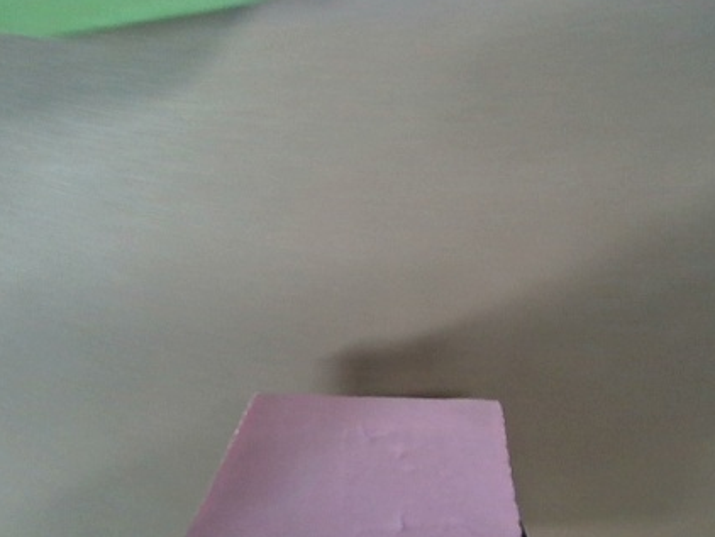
Q1. Looking at this photo, what's the depth of the pink block at column 351, row 529, in centimetres? Roughly is fine. Answer in a sentence.
A1. The pink block at column 351, row 529 is at a depth of 12 cm.

Q2. How far from the point at column 693, row 56 is the pink block at column 351, row 529, in centimetres? Roughly is fine. Answer in a sentence.
A2. The point at column 693, row 56 lies at a distance from the pink block at column 351, row 529 of about 14 cm.

Q3. depth check: the point at column 627, row 302 beyond the point at column 471, row 407?
A3. yes

